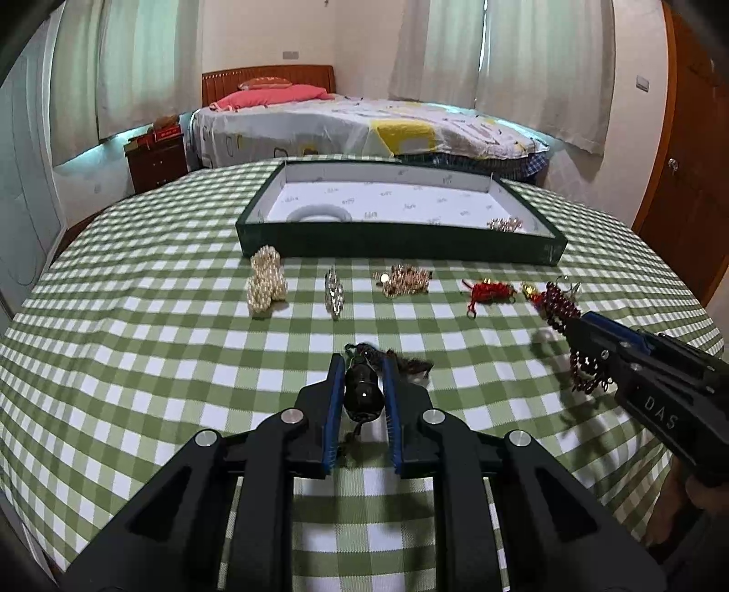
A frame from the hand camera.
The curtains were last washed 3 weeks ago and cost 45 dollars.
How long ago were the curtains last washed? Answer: 3 weeks ago
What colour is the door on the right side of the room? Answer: The door is brown.
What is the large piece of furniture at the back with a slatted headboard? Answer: A bed
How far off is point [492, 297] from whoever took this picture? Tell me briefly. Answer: About 20.5 cm.
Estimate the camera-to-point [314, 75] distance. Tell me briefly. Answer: That's 211.1 cm.
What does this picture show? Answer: A robot gripper reaches over a table with a checked cloth, where several small beaded items lie in front of a shallow tray, with a bedroom behind.
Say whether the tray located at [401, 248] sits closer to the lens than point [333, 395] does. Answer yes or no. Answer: No
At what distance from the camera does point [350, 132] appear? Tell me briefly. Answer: 57.5 cm, roughly.
